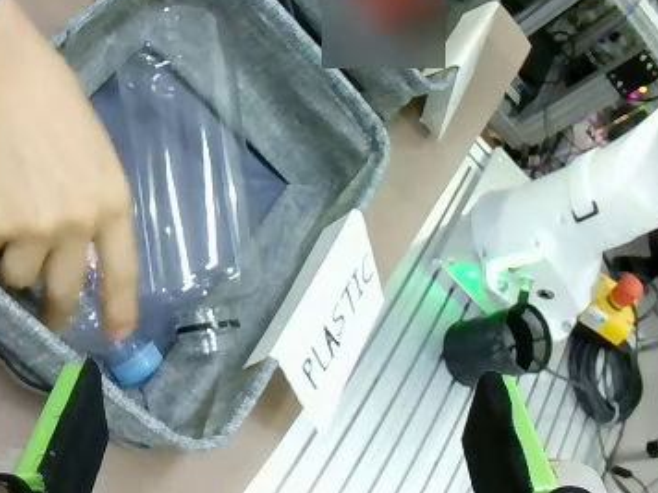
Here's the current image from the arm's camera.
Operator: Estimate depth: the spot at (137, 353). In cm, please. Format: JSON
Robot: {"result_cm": 39.8}
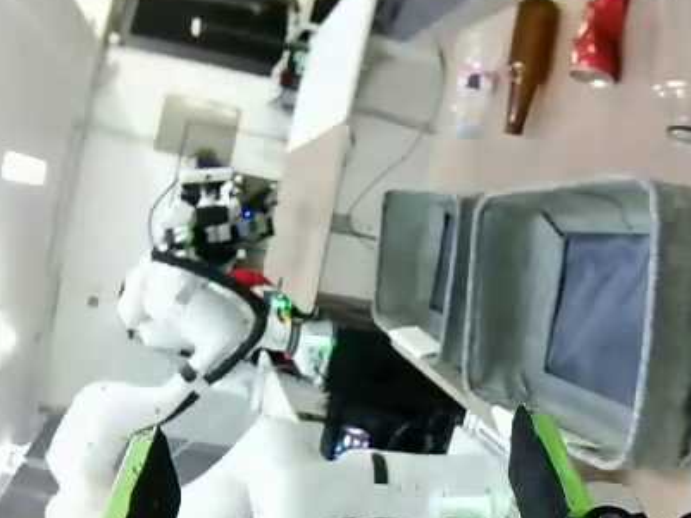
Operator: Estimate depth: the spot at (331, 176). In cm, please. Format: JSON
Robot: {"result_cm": 204.4}
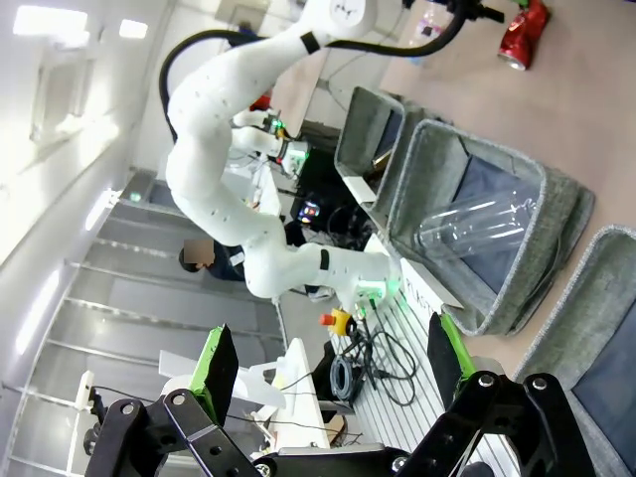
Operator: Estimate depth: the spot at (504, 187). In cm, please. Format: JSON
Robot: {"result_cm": 48.8}
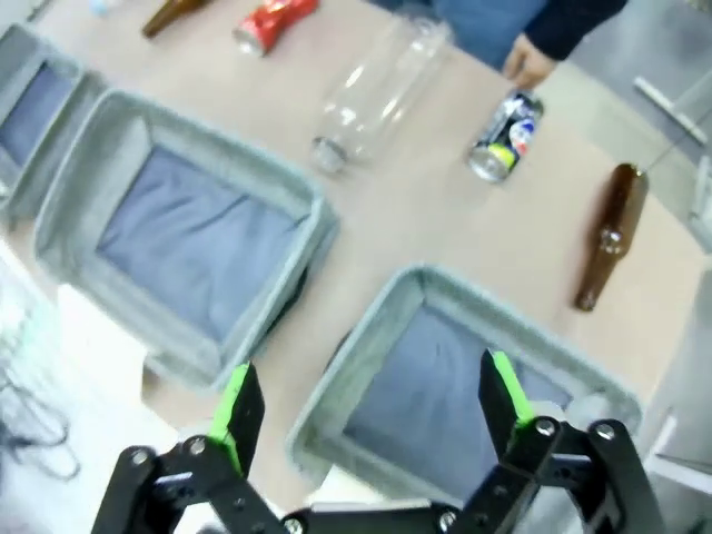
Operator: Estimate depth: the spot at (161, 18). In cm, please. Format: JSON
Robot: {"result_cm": 44.9}
